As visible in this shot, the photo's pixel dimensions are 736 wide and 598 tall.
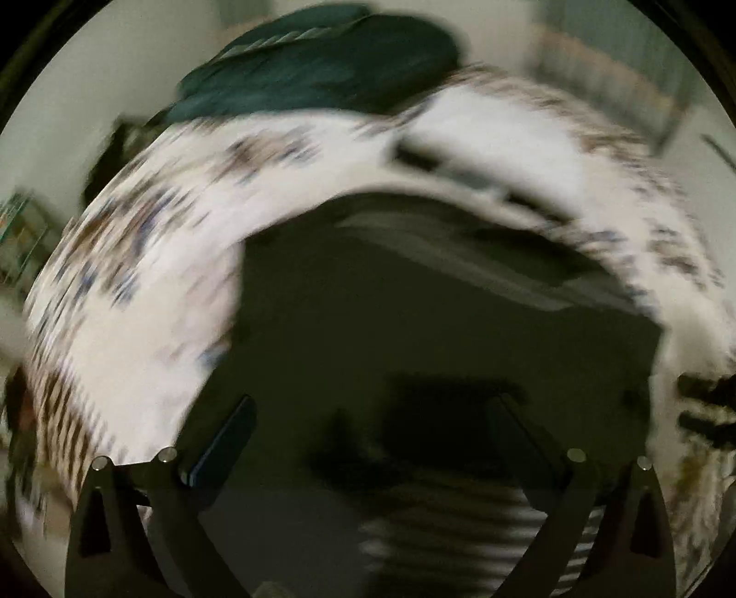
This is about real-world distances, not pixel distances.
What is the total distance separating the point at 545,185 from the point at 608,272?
0.490 feet

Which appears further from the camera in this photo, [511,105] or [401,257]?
[511,105]

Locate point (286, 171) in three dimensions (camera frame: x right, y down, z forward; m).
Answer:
(-0.124, -0.216, 0.373)

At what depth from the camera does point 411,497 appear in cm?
17.0

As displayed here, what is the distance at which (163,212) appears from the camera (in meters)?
0.352

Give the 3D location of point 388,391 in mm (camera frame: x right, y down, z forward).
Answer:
(15, 60, 211)

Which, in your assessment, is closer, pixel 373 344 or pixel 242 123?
pixel 373 344

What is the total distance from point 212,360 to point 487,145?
40.9 cm

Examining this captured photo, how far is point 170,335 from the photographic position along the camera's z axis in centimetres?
24.6

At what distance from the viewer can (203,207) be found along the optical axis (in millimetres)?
345

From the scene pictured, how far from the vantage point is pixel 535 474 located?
0.065 m

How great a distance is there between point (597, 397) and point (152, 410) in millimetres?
434

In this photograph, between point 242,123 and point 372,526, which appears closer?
point 372,526

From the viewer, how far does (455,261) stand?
0.274 meters

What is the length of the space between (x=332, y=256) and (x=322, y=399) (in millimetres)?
141

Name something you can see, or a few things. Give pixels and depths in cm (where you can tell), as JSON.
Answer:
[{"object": "floral bedspread", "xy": [152, 295], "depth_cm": 27.1}, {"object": "dark green pillow", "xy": [322, 65]}]

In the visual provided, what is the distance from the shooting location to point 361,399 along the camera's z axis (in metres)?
0.208

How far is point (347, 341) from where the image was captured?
23.2 cm
